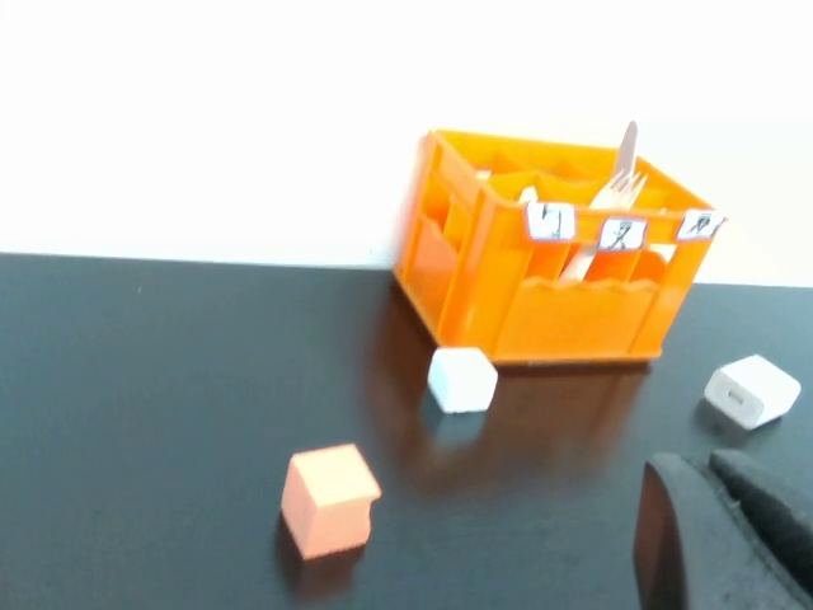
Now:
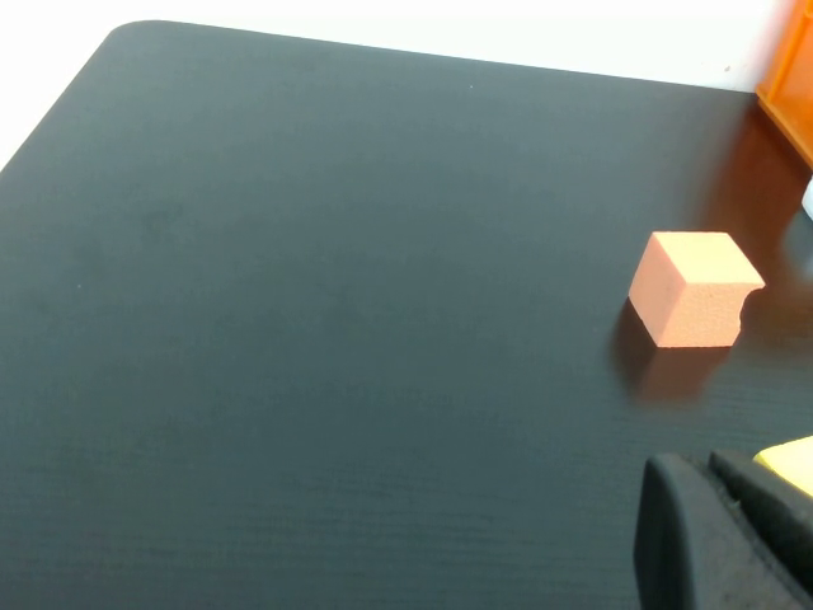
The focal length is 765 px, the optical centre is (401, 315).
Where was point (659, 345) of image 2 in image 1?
[305, 557]
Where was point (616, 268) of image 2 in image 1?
[272, 479]
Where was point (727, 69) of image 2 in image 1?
[370, 252]
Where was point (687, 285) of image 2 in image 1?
[318, 508]
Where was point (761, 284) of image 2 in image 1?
[378, 493]
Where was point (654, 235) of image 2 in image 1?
[293, 460]
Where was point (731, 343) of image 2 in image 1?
[364, 541]
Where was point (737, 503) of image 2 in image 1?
on the gripper
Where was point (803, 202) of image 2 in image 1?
[428, 378]
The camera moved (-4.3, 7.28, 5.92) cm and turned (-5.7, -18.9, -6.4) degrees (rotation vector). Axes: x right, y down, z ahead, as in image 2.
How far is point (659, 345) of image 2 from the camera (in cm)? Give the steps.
Same point in image 1: (305, 557)
Lens distortion: small
With the camera's turn undone = (305, 557) rotated by (5.7, 18.9, 6.4) degrees = (537, 479)
Disparity in y = 479 − 345 = 134 px
Pixels from centre = 479 − 315 = 164 px
Depth = (focal length × move down − pixels from centre × move ahead) / disparity = (765 × 7.28 − 164 × 5.92) / 134 = (5569.2 − 970.88) / 134 = 4598.32 / 134 = 34.3 cm
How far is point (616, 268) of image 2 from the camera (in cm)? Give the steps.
Same point in image 1: (272, 479)
Lens distortion: small
With the camera's turn undone = (272, 479) rotated by (5.7, 18.9, 6.4) degrees = (513, 399)
Disparity in y = 399 − 268 = 131 px
Pixels from centre = 399 − 315 = 84 px
Depth = (focal length × move down − pixels from centre × move ahead) / disparity = (765 × 7.28 − 84 × 5.92) / 131 = (5569.2 − 497.28) / 131 = 5071.92 / 131 = 38.7 cm
